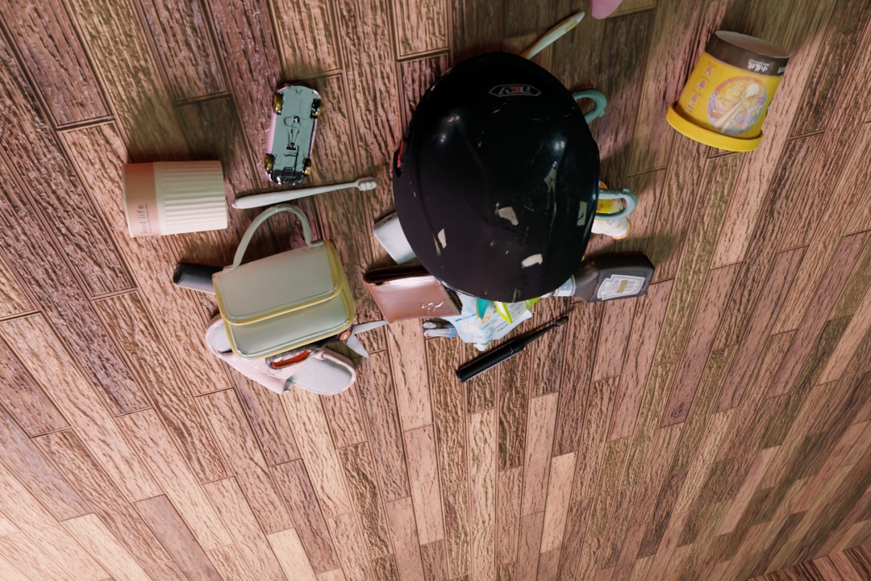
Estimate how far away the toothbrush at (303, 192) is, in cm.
92.0
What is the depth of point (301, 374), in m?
1.081
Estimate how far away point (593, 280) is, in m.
1.141
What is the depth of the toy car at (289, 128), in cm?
84.4
